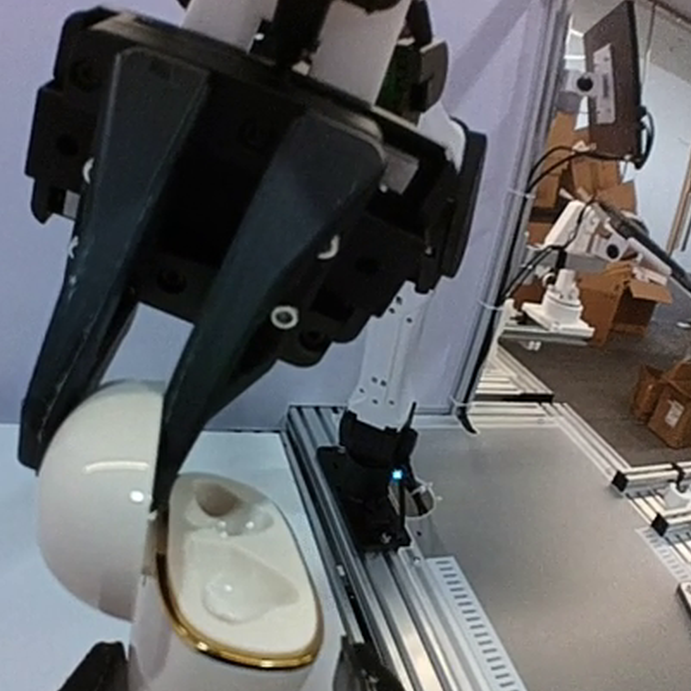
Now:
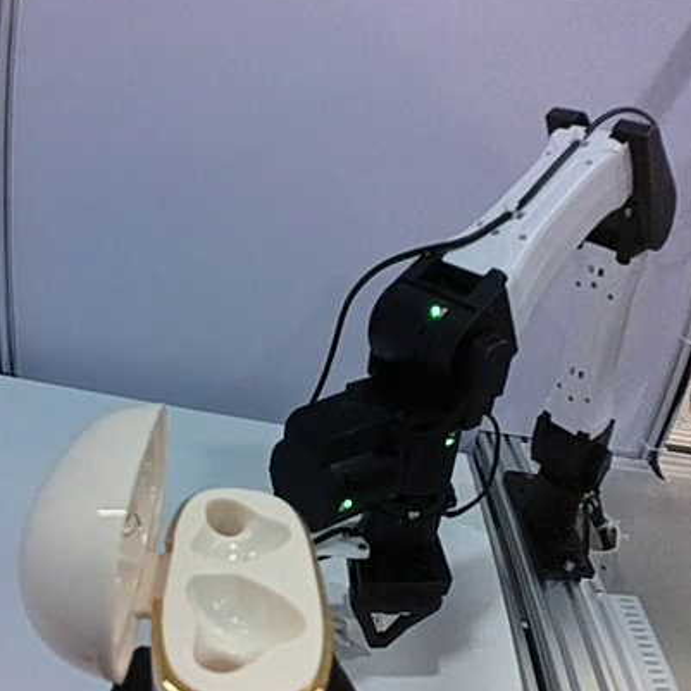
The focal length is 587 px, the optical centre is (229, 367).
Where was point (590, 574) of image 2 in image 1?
[407, 543]
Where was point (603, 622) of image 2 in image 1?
[423, 586]
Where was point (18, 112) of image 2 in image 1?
out of view
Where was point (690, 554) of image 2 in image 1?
[502, 505]
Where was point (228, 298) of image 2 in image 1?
[33, 311]
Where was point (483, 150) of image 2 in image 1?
hidden
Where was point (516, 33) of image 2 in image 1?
hidden
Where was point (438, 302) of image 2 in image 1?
moved
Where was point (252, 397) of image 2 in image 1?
hidden
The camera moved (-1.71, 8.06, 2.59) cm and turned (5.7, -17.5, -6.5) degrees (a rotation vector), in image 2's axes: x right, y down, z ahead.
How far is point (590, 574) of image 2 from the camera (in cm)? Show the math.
In image 1: (407, 543)
Lens distortion: too large to triangulate
Depth by eye ≈ 51.1 cm
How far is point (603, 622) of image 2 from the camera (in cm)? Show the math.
In image 1: (423, 586)
Lens distortion: too large to triangulate
Depth by eye ≈ 45.4 cm
